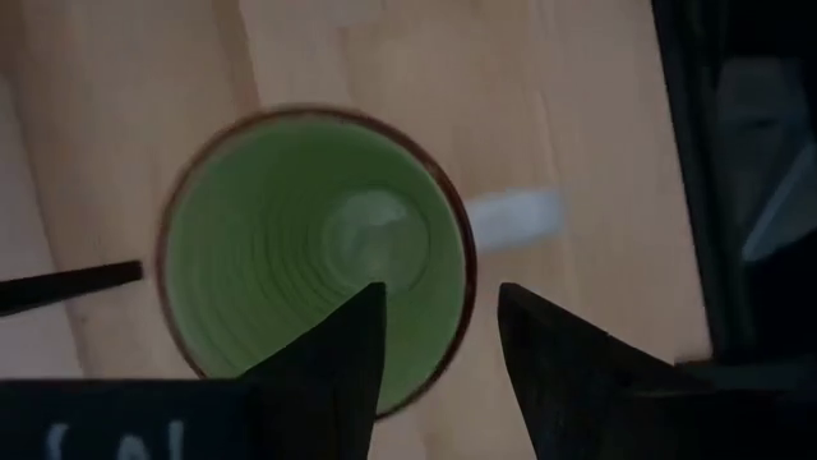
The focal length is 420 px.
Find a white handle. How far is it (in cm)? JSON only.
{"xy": [515, 216], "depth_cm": 21.6}
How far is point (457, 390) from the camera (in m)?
0.22
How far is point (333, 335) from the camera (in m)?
0.07
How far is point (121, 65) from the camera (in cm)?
22.2
